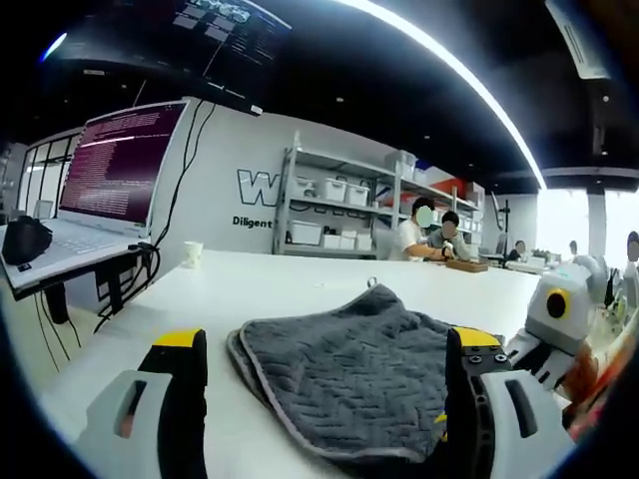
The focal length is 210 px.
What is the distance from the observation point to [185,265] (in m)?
0.608

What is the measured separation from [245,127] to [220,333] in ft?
9.702

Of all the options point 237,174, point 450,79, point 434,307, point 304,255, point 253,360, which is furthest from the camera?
point 304,255

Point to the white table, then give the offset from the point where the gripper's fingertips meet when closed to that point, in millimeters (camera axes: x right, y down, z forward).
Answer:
(251,285), offset (-194, 76, 417)

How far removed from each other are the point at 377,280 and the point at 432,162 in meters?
4.237

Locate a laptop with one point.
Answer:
[95,195]

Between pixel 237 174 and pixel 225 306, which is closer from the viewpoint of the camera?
pixel 225 306

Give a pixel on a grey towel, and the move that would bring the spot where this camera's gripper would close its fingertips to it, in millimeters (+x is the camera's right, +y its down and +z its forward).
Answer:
(344, 365), offset (29, 107, 105)

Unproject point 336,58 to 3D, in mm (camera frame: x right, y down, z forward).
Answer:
(142, -1907, 1617)

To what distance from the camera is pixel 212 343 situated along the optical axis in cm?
23.5

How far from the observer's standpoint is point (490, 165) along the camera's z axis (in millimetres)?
3351

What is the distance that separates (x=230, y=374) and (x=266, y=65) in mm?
604

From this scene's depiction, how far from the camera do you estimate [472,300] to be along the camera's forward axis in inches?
20.80

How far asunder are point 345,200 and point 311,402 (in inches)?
97.77

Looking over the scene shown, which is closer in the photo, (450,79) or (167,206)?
(450,79)

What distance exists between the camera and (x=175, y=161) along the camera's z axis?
2038 mm

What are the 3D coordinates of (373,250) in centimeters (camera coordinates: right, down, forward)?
(66.5, 15.5, 273.9)

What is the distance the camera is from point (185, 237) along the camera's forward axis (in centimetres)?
226.4

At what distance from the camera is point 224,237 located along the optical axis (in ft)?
8.310

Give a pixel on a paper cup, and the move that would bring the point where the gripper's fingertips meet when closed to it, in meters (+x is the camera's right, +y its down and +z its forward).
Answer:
(194, 253), offset (-0.415, -0.003, 0.467)

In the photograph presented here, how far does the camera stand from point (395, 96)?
2.133 metres
